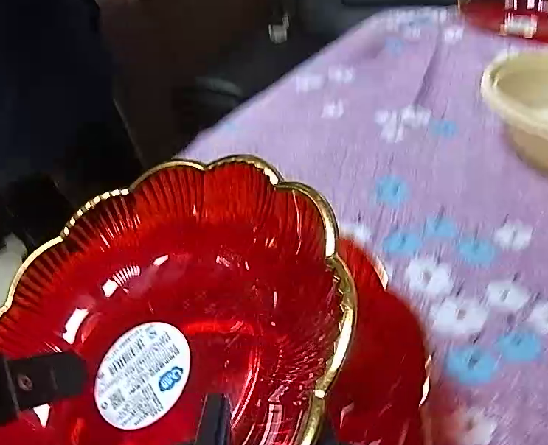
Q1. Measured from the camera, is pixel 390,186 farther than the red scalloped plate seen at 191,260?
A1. Yes.

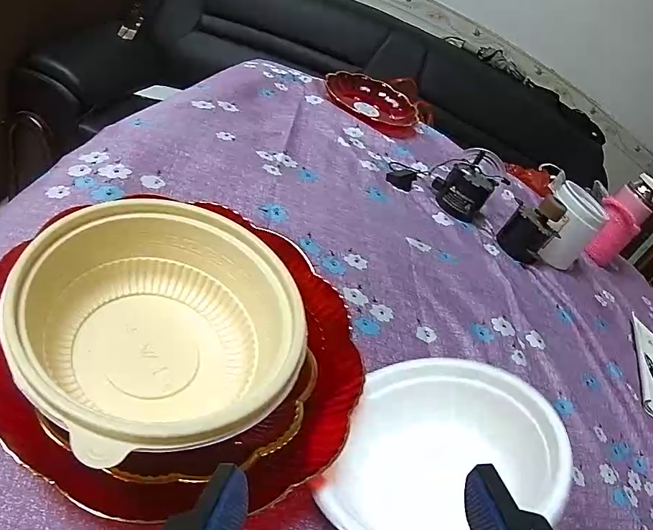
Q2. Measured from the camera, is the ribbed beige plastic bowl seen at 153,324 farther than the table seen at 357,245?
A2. No.

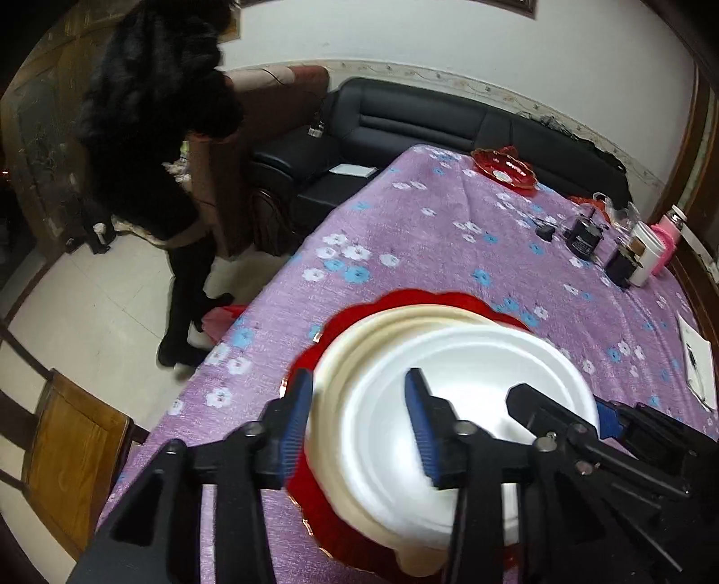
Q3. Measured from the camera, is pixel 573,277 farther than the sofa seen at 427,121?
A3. No.

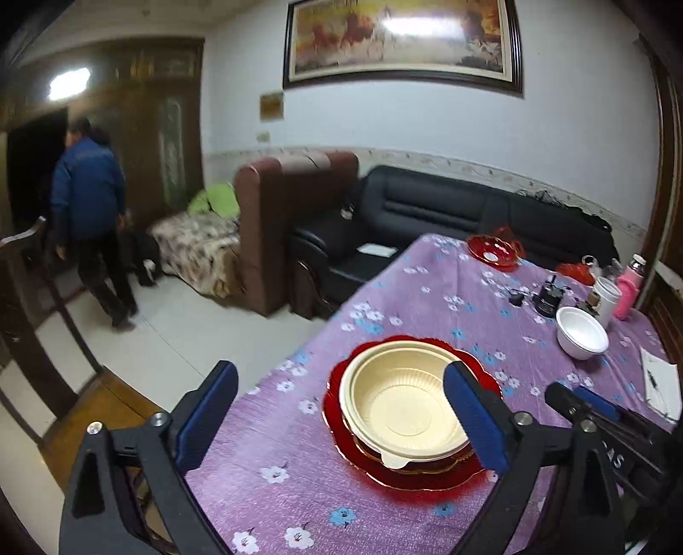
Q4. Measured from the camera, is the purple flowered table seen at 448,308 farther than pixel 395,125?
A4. No.

